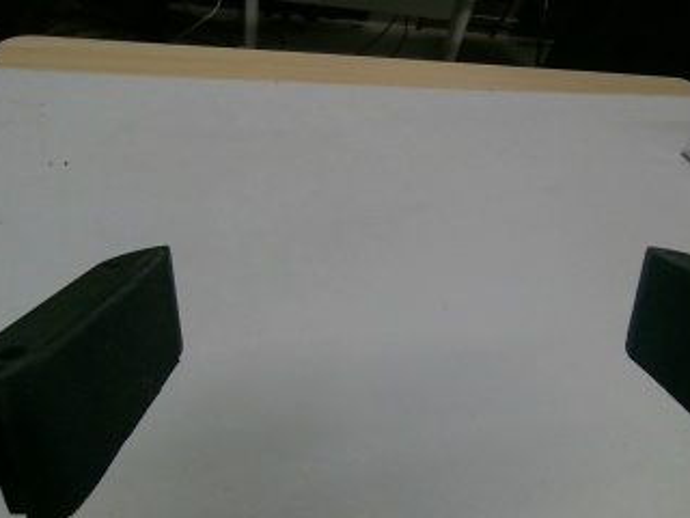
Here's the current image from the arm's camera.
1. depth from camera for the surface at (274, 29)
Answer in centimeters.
Around 190.2 cm.
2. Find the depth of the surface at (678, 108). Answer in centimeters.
That's 49.0 cm.
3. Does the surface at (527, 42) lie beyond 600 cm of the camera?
no
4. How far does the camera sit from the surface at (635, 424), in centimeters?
Somewhere near 21.5 cm.
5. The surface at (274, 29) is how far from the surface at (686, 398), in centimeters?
Roughly 208.3 cm.
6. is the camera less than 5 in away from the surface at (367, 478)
no
